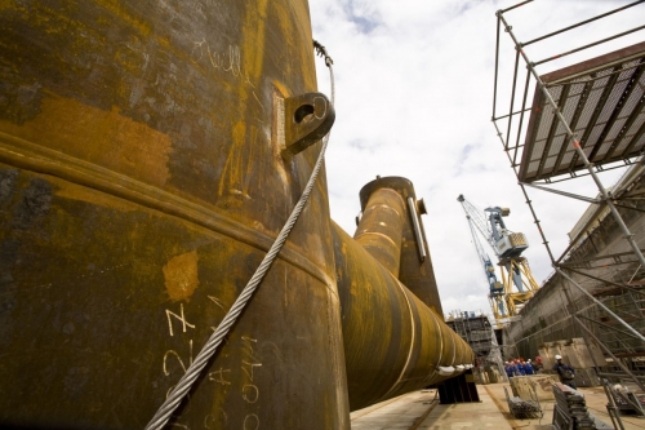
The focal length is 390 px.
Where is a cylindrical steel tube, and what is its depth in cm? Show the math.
Location: (387, 329)
Opposite edges: (333, 225), (419, 388)
Size in the image = √((419 - 333)² + (388 - 225)²) = 184 px
Actual size ≈ 190.0 cm
Depth = focal length × actual size / size in the image = 390 × 190.0 / 184 = 402.7 cm
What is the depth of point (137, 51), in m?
1.68
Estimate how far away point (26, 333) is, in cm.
122.1
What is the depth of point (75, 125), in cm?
147.9
